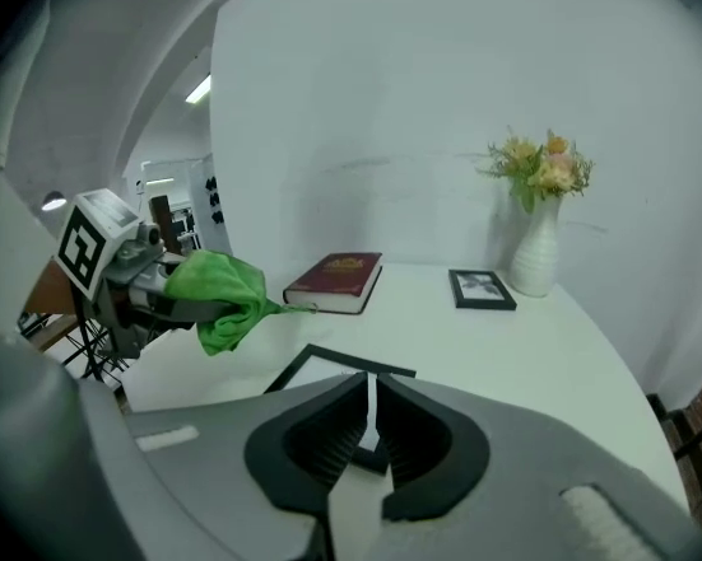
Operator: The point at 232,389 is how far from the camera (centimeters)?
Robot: 21.4
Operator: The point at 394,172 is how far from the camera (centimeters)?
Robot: 45.8
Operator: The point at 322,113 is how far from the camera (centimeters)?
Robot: 46.2
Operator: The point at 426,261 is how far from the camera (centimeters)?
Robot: 51.1
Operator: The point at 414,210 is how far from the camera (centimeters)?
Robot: 47.4
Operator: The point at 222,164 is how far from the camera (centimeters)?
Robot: 69.0
